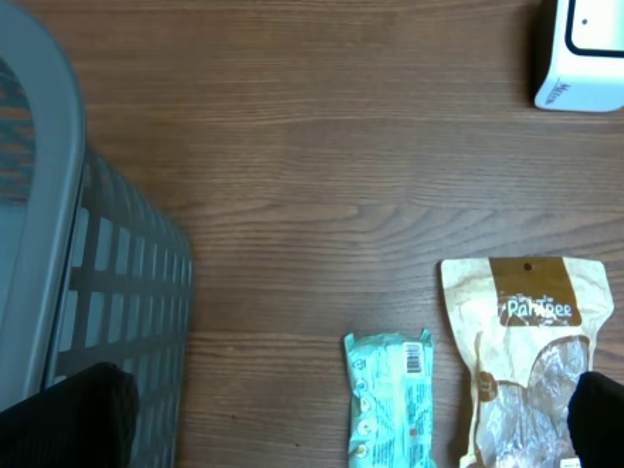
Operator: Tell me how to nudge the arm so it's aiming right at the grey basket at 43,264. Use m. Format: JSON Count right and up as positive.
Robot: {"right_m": -0.087, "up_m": 0.006}
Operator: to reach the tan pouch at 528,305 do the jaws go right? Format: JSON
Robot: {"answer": true}
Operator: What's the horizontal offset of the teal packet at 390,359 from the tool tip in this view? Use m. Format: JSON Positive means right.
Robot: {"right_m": 0.035}
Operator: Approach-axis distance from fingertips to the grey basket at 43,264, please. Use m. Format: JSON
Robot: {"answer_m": 0.042}
